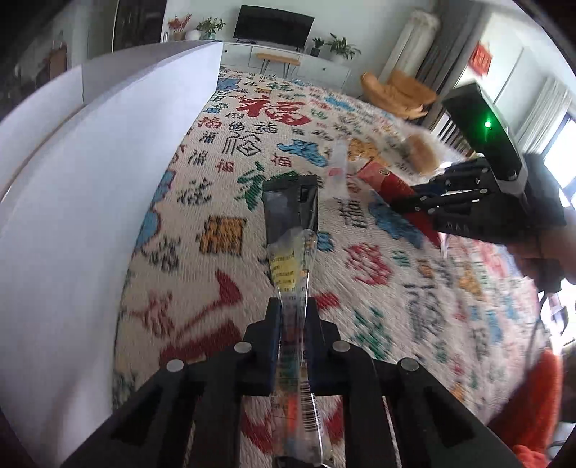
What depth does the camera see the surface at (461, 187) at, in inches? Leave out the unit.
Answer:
7.1
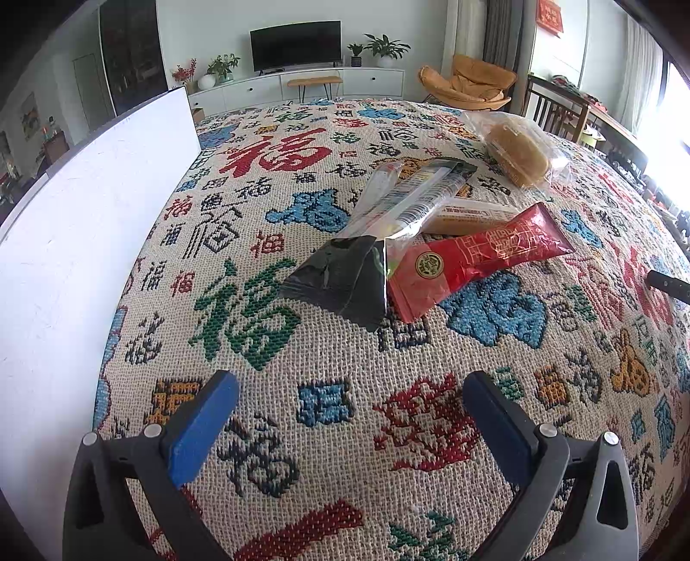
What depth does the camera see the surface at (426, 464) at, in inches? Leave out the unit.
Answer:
3.6
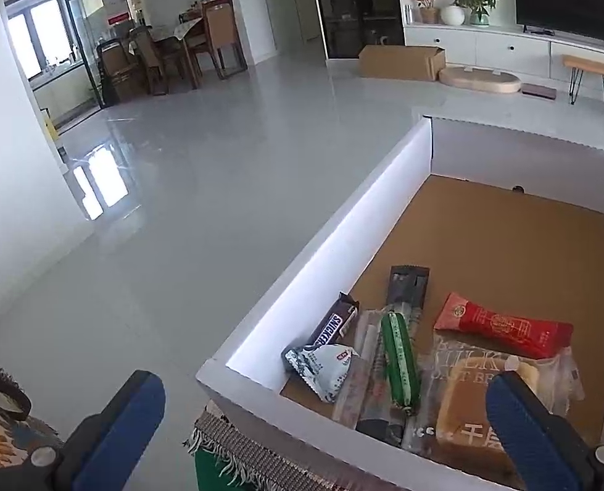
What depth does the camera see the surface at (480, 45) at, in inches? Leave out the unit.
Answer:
94.4
